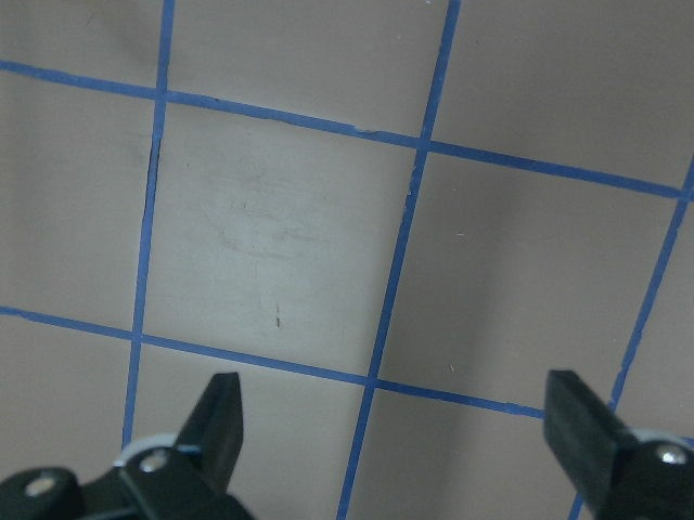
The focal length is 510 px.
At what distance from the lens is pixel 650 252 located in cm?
46.4

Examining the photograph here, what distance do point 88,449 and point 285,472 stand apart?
0.696 feet

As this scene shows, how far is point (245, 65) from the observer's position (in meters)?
0.44

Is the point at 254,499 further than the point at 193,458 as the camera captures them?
Yes

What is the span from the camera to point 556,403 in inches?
5.33

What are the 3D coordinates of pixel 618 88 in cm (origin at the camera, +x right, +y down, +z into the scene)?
(22.4, -14.5, 43.2)

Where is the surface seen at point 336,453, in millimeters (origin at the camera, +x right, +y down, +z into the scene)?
(-20, 204, 528)

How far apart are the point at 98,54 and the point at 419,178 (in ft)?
0.99

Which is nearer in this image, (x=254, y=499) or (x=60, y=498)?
(x=60, y=498)

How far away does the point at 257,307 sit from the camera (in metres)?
0.49

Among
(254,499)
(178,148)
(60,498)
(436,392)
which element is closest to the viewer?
(60,498)

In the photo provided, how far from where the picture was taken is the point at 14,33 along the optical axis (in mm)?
442

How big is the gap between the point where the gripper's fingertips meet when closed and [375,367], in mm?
351

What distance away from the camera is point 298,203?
46.7cm

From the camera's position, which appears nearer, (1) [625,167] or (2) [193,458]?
(2) [193,458]

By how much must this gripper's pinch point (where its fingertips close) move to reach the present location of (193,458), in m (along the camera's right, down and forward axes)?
(-0.046, 0.005, -0.050)

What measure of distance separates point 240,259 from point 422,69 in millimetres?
238

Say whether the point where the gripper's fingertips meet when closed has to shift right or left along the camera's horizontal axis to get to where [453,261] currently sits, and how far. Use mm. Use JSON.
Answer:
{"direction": "right", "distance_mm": 80}

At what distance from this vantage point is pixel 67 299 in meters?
0.50

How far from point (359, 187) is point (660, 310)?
306 mm

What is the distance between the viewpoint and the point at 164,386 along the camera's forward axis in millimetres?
517

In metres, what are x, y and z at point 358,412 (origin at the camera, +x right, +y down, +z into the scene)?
(0.003, 0.157, 0.516)

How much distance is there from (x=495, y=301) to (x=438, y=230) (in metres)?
0.09

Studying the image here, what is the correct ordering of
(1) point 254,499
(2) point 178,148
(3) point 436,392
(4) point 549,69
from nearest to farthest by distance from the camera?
(4) point 549,69
(2) point 178,148
(3) point 436,392
(1) point 254,499

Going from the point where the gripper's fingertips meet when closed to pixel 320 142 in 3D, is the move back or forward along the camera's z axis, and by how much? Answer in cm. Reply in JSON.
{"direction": "forward", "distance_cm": 29.4}

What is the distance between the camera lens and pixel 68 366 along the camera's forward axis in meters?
0.52

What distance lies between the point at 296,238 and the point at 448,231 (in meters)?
0.14
